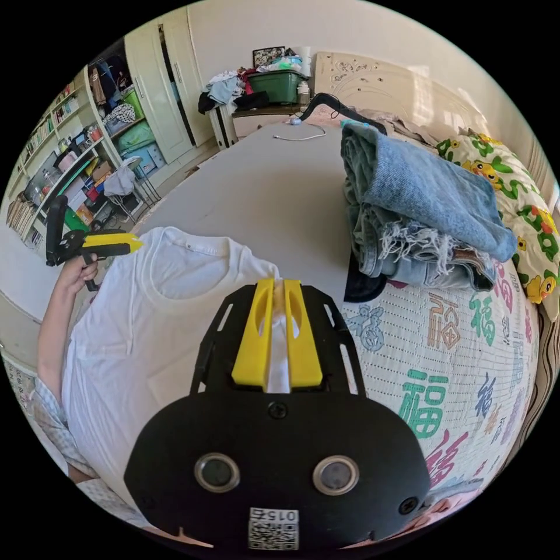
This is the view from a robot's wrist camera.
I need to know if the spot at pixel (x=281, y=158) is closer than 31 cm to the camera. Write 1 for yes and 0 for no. 0
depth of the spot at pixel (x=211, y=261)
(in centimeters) 27.0 cm
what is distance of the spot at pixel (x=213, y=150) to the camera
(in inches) 73.5 in
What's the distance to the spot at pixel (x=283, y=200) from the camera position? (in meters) 0.340 m
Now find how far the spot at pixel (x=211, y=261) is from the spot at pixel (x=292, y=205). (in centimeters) 20.4 cm
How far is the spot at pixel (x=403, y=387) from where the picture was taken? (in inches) 6.4 in
